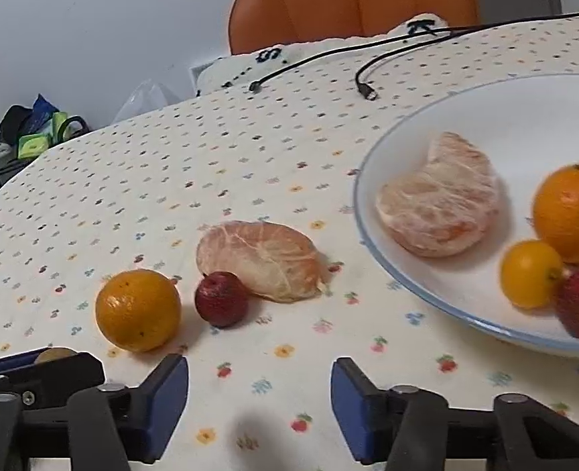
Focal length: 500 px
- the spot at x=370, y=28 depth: 86 cm
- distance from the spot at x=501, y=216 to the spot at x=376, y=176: 6 cm
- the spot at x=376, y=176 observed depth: 22 cm
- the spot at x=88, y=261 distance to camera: 31 cm
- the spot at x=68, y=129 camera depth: 177 cm
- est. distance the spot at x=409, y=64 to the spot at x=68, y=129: 165 cm
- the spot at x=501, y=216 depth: 22 cm
